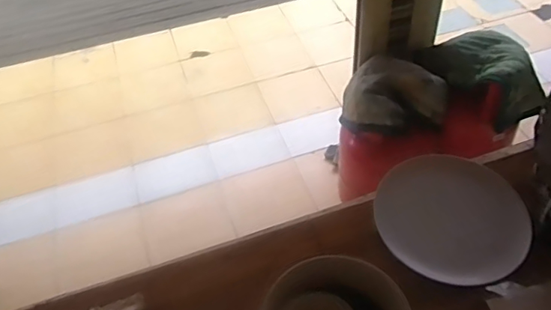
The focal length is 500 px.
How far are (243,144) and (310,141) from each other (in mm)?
267

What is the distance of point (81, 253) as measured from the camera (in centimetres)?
171.5

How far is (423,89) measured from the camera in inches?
52.19

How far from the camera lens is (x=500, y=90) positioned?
133.9 cm

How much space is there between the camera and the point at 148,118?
224.5cm

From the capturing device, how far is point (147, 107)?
229.9 cm

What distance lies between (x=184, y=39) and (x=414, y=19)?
4.440 ft

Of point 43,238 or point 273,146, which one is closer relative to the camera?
point 43,238

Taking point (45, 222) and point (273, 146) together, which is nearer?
point (45, 222)

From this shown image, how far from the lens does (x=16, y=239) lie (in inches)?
66.59

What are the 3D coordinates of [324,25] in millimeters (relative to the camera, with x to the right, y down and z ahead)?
(253, -663, 2491)

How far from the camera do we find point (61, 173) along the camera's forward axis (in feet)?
6.862

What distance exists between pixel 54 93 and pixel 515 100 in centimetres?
193.6

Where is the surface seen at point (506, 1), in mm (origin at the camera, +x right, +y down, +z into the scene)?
(1165, -778, 2444)

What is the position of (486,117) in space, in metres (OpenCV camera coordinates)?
(0.605, -0.110, 1.412)

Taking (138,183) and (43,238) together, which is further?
(138,183)

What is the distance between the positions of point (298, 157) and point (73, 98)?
3.699 ft

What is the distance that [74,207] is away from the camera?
1813 mm

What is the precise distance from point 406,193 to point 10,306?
4.691 feet

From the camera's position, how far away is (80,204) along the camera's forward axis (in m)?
1.825

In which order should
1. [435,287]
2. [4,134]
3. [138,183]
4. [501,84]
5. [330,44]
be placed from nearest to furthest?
[435,287] → [501,84] → [138,183] → [4,134] → [330,44]

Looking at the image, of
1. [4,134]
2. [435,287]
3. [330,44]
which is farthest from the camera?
[330,44]

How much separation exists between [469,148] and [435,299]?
0.887m
